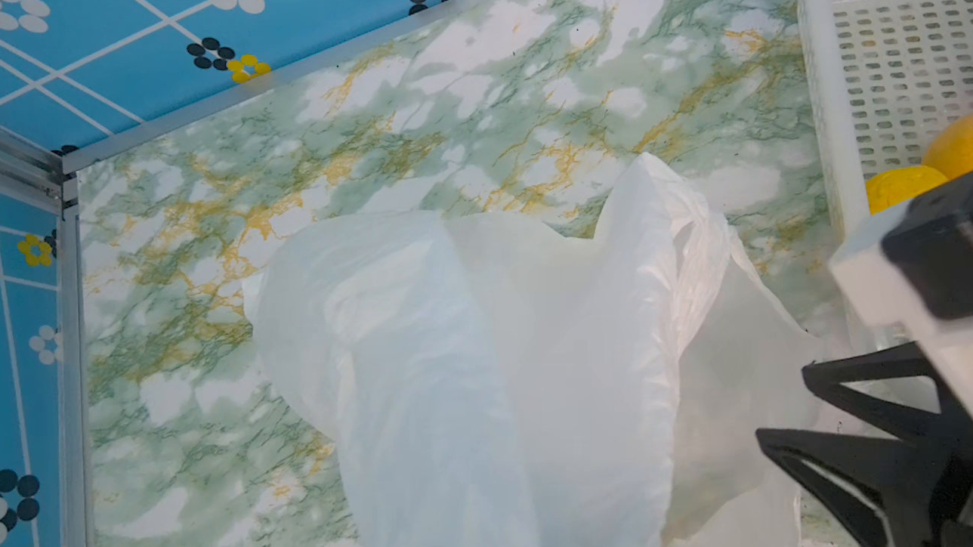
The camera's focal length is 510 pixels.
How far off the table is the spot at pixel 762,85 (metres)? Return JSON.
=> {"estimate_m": 0.000}
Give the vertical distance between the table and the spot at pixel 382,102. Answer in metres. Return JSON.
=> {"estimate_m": 0.000}
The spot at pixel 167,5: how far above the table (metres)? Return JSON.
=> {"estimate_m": 0.073}
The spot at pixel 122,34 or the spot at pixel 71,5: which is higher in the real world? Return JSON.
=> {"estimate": "spot at pixel 71,5"}
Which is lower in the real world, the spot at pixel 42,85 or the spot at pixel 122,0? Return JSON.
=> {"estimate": "spot at pixel 42,85"}
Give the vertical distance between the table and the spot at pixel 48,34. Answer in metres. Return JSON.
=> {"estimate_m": 0.089}
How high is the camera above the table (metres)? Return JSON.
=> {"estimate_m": 0.379}
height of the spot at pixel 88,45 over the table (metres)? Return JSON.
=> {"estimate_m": 0.069}
